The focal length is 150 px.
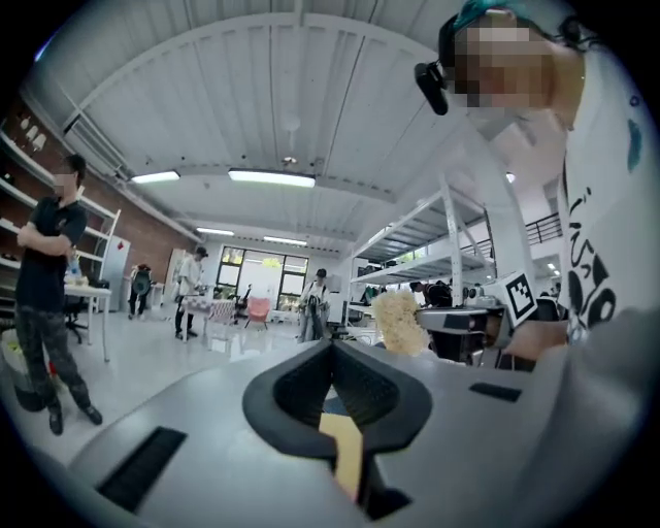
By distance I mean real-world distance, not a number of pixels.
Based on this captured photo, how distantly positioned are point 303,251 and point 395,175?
372.8 cm

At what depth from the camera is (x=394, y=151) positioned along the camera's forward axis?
64.74 inches

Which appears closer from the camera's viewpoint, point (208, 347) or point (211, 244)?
point (208, 347)

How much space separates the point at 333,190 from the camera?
2.31 metres

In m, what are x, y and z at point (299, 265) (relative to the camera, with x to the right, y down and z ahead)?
(-0.963, 0.083, 5.176)

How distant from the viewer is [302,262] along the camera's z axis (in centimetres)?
520.3

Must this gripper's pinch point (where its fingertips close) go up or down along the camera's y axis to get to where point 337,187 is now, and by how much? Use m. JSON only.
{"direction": "up", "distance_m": 1.251}

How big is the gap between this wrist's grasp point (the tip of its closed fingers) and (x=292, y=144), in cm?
200.1

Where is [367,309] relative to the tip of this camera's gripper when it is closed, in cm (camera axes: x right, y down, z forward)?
(48.4, 53.4, 176.6)

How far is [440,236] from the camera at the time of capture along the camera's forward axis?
1.54m

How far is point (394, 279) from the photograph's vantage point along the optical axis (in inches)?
80.90

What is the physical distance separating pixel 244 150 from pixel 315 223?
240.5 cm

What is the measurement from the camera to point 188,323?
230.2 cm

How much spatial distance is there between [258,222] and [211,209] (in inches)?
52.16

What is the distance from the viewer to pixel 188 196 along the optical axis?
109.43 inches

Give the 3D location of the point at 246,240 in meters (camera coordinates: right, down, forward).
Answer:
(-2.740, -0.753, 4.896)

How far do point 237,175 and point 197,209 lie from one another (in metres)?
2.83

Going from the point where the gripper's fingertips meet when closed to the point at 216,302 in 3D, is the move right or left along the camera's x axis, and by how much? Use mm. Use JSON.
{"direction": "left", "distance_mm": 1824}

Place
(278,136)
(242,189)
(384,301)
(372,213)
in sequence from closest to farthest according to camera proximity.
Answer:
1. (384,301)
2. (278,136)
3. (242,189)
4. (372,213)

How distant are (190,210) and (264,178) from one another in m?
3.42

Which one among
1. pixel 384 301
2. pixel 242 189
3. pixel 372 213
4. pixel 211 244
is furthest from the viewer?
pixel 211 244

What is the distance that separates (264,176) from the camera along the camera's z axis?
1.85 meters

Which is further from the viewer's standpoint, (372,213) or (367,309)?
(372,213)

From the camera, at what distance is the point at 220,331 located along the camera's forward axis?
3013 mm

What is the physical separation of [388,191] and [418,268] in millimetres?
1688

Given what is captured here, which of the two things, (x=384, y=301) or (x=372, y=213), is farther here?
(x=372, y=213)

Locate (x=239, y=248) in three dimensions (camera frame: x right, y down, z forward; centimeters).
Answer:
(-296.4, -50.6, 481.5)
